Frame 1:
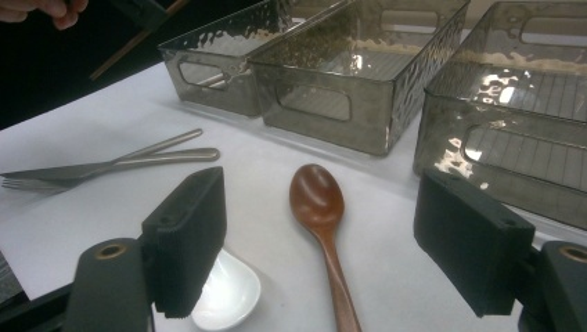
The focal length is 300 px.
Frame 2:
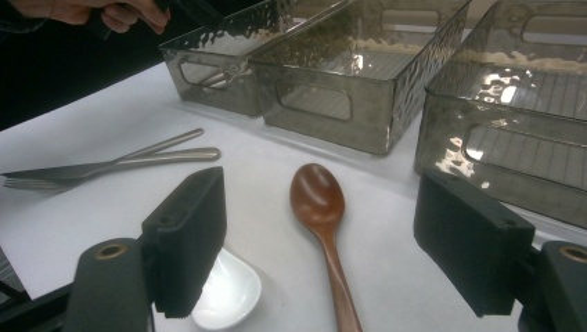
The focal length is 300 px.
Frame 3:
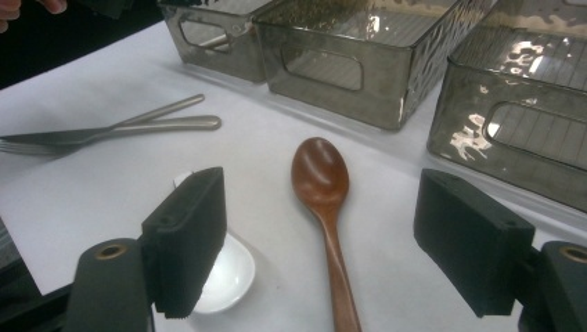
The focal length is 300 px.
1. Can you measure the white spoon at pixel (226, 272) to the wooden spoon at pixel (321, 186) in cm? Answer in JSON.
{"result_cm": 8.3}
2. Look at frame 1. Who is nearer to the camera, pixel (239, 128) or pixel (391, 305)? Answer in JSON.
{"result": "pixel (391, 305)"}
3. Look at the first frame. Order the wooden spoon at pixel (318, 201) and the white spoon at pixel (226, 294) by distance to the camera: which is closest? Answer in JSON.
{"result": "white spoon"}
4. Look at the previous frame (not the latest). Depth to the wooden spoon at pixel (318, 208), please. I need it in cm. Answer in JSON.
{"result_cm": 22.2}
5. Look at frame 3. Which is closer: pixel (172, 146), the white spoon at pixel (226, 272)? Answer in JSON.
{"result": "white spoon at pixel (226, 272)"}
